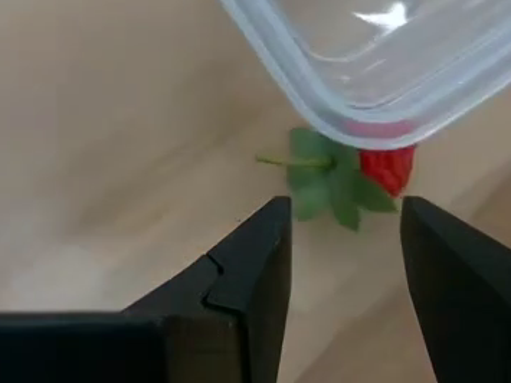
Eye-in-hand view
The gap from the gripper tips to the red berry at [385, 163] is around 50 mm.
